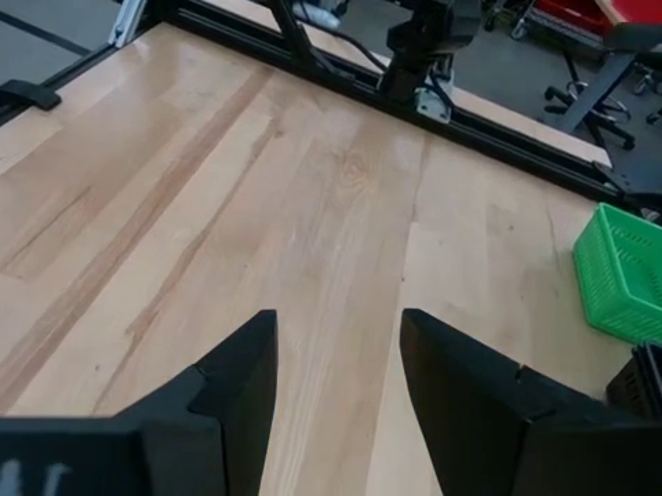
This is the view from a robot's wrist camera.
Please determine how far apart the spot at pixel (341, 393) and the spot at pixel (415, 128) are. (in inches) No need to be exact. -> 17in
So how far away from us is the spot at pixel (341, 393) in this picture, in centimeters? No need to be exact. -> Depth: 34cm.
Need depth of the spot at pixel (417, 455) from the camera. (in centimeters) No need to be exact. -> About 33cm from the camera.
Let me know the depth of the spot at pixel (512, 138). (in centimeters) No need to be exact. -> 69cm, roughly.
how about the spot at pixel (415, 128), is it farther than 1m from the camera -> nope
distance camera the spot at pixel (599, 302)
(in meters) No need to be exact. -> Around 0.48m.
